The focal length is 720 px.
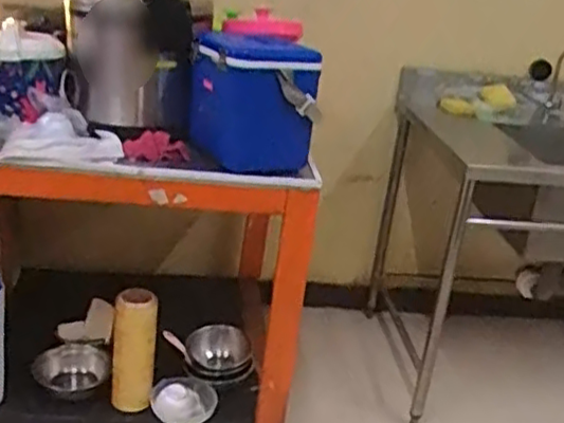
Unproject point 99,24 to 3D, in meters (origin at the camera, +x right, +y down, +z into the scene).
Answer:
(-0.485, -0.497, 1.909)

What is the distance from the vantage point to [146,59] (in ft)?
7.223

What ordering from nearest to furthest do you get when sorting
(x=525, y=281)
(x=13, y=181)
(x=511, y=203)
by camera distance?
(x=13, y=181)
(x=511, y=203)
(x=525, y=281)

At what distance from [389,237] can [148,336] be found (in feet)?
3.942

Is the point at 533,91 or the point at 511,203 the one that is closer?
the point at 511,203

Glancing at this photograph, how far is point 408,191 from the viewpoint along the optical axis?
2700mm

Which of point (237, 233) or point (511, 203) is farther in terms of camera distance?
point (237, 233)

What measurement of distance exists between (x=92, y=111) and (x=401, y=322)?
4.360 feet

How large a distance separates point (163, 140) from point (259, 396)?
706mm

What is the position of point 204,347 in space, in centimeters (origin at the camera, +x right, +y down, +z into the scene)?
(-21.4, 37.7, 199.0)

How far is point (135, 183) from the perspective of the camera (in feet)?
5.298

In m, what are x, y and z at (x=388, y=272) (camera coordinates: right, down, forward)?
(0.414, 0.236, 2.797)

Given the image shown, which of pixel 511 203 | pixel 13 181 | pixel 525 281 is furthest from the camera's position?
pixel 525 281

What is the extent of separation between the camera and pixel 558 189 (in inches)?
82.31

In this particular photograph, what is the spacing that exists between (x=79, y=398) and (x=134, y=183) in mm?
609

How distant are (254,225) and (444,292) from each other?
2.583 feet

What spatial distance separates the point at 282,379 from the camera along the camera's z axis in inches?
72.12

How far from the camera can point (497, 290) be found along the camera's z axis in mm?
2567

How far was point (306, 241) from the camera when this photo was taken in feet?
5.834

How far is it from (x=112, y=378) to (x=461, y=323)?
4.459 feet

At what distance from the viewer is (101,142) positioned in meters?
1.809

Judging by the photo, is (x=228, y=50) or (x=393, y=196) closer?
(x=228, y=50)

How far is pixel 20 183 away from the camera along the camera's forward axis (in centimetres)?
156.0
